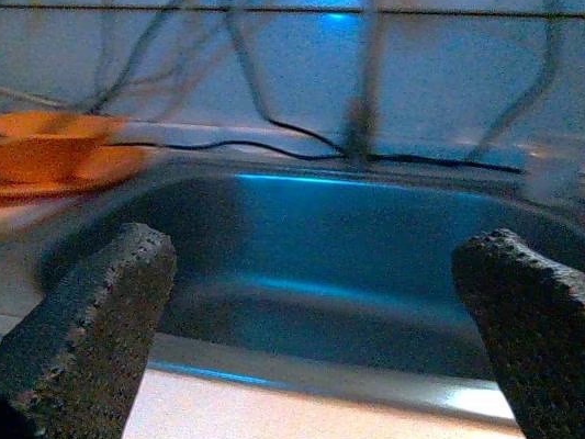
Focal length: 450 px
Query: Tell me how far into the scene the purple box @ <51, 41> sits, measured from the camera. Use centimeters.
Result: This photo doesn't show any purple box.
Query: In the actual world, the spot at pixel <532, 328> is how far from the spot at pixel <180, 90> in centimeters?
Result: 62.5 cm
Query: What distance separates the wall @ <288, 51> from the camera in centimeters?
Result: 58.1 cm
